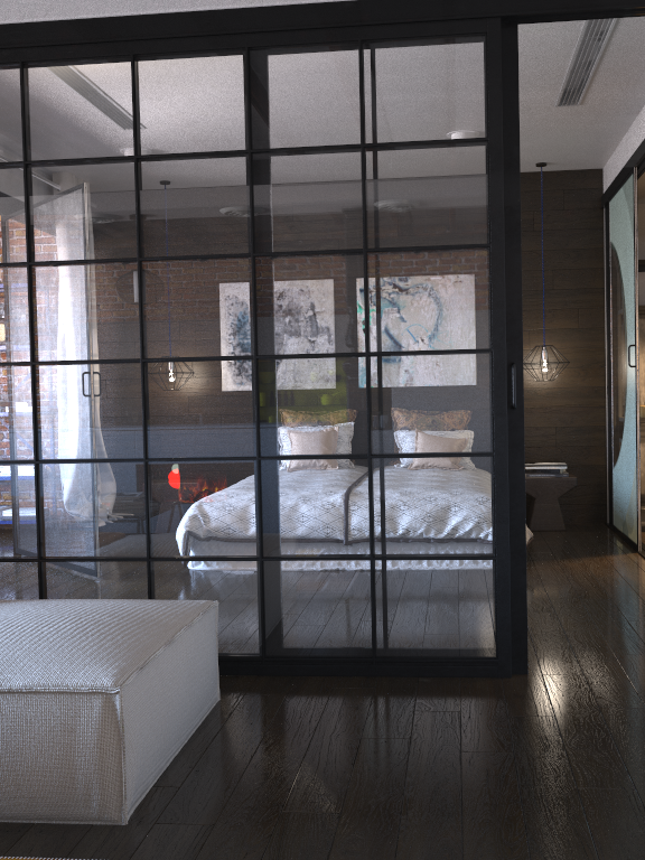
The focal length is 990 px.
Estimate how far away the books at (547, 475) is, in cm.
750.6
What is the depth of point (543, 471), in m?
7.485
